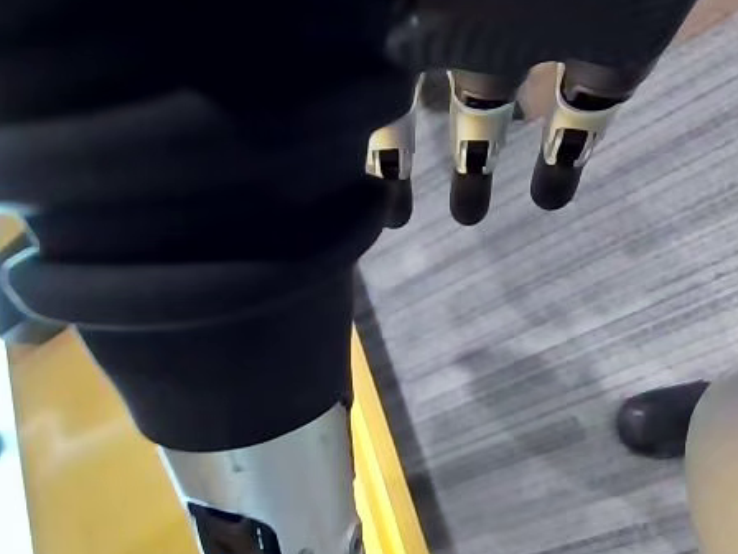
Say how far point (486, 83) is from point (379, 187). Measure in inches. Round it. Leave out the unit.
3
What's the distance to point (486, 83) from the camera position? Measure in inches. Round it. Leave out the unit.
5
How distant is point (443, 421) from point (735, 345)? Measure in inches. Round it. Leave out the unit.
13
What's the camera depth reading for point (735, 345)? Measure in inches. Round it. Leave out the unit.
20
